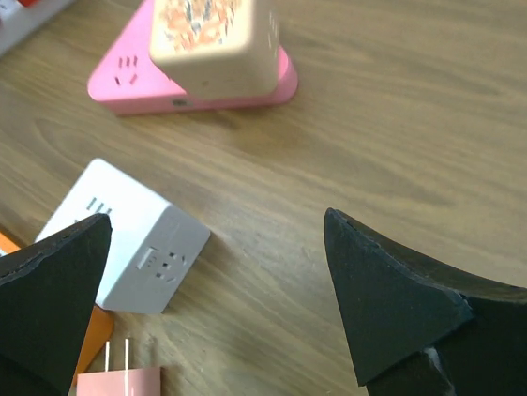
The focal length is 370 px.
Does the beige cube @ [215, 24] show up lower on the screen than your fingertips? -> no
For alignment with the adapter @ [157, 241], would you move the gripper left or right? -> left
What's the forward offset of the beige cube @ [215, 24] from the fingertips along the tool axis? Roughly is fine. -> around 9 centimetres
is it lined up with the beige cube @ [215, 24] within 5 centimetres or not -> yes
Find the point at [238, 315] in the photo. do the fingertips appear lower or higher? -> higher
